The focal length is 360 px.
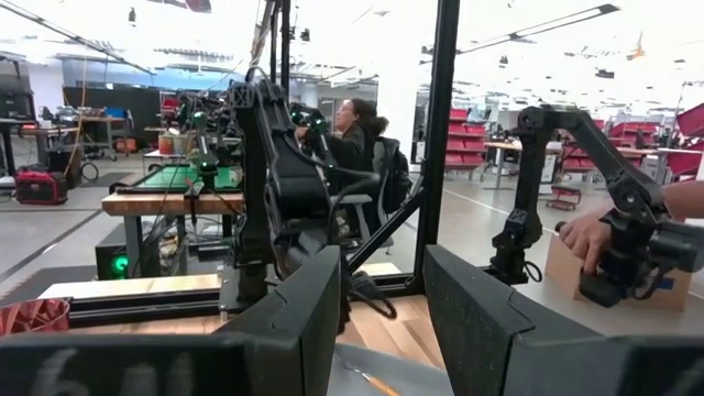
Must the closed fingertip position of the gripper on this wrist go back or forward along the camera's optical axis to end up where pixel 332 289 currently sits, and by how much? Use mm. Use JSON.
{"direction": "back", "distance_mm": 27}

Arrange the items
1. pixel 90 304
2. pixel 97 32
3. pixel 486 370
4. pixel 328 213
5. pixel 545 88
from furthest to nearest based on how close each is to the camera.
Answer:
pixel 545 88, pixel 97 32, pixel 90 304, pixel 328 213, pixel 486 370

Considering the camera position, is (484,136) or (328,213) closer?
(328,213)

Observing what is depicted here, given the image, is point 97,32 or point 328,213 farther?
point 97,32

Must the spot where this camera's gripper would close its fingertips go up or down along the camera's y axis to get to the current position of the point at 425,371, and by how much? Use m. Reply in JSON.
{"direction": "down", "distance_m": 0.227}

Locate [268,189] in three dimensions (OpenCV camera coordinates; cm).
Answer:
(-11.0, -1.4, 46.0)

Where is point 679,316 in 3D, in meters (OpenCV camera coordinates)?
(2.368, 0.840, 2.571)

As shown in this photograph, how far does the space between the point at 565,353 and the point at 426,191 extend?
2.375 ft

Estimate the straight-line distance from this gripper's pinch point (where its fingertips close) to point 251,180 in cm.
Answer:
55.9

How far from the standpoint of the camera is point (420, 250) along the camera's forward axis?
78.9 centimetres

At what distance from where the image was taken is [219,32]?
510.3 centimetres

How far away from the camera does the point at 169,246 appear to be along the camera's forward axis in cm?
256.9

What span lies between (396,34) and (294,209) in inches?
205.65

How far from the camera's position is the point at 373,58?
5340mm

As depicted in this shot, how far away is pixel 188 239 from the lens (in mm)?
2734

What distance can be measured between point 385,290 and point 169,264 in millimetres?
2161

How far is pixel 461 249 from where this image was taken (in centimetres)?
343.7

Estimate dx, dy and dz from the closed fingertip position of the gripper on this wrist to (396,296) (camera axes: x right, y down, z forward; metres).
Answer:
(0.083, 0.192, 0.679)

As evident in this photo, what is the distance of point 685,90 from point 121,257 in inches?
276.89

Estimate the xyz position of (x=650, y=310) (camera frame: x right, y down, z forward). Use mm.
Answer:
(2226, 825, 2647)

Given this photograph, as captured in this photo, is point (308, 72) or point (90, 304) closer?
point (90, 304)

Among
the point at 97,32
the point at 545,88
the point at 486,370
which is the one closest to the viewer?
the point at 486,370

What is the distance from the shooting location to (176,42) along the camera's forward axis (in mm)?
5042

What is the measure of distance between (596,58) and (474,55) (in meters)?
1.798

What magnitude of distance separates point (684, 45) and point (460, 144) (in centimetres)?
324.4

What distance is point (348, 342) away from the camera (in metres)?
0.618

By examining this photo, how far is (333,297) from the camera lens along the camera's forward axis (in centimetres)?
8.7
